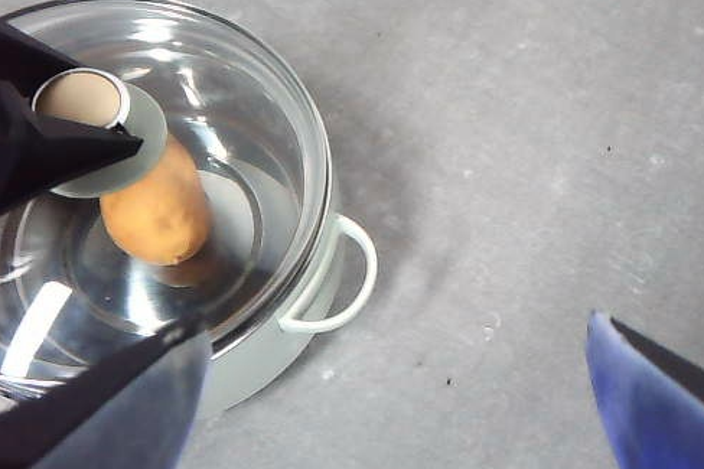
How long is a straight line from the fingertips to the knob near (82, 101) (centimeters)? ~25.4cm
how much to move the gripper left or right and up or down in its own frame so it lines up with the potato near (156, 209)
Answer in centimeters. 14.7cm left, 7.5cm down
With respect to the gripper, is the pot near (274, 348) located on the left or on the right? left
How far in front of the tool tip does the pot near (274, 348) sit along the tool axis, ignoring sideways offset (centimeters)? ~20.8cm
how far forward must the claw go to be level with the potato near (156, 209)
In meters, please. ~0.250m
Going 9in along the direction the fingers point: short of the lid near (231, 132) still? yes
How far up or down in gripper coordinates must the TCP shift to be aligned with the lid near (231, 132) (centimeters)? 4.6cm down
